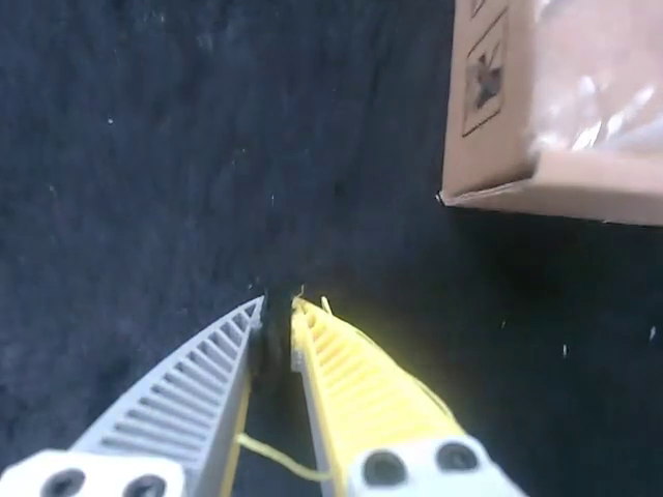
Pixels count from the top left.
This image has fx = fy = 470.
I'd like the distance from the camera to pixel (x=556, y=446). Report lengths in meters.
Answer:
0.133 meters.
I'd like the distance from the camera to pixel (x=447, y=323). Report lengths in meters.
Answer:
0.139 meters.
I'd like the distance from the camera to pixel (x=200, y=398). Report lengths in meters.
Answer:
0.095 meters.
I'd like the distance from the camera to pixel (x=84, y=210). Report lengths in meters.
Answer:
0.133 meters.
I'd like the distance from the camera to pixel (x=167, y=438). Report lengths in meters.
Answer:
0.085 meters.
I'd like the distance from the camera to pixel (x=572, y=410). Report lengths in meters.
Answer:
0.134 meters.
